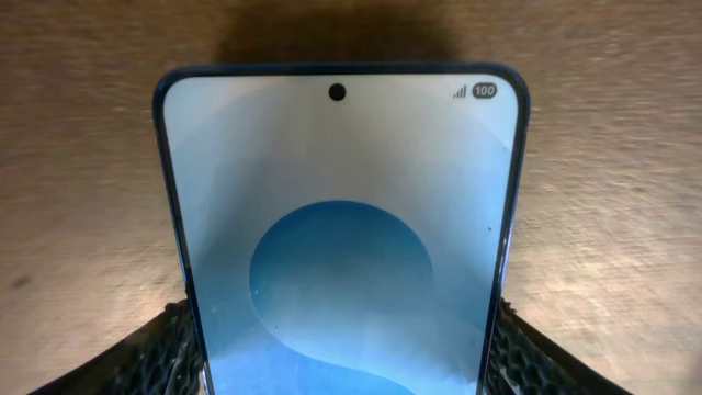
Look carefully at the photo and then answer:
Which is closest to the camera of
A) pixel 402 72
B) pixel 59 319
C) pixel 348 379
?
pixel 402 72

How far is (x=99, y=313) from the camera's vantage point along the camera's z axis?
116mm

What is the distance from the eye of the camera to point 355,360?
0.294 feet

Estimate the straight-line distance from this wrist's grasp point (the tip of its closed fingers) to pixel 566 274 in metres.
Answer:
0.067

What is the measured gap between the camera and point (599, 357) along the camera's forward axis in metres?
0.118

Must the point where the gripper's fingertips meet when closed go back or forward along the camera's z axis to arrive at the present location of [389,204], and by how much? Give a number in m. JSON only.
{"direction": "back", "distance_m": 0.019}

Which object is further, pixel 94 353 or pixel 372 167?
pixel 94 353

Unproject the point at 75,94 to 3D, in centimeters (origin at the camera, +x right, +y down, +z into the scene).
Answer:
(-7.1, -2.6, 9.0)

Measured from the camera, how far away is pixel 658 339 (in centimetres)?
11.5

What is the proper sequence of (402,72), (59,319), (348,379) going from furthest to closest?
(59,319) > (348,379) > (402,72)

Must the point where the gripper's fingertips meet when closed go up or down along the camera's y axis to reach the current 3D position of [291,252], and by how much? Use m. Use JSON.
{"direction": "up", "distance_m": 0.021}

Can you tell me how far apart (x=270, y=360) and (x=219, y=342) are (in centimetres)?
1.3

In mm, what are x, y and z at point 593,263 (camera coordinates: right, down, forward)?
(72, 19, 105)

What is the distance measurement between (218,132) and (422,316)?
6.2 centimetres

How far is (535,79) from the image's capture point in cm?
8.6

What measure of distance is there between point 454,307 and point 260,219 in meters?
0.050

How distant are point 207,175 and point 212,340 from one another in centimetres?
4.3

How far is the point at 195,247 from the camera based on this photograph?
0.263ft

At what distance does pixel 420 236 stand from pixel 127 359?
0.062 metres

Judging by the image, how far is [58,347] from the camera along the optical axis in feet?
0.400

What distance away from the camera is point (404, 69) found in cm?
6.9

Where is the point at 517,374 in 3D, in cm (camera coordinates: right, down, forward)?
(3.6, 3.9, 7.8)

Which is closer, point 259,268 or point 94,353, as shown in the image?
point 259,268

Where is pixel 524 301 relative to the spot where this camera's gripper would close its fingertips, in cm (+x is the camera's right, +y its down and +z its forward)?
(5.5, -0.2, 1.5)

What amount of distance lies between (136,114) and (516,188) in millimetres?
94

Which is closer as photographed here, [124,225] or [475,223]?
[475,223]

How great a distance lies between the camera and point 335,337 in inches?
3.44
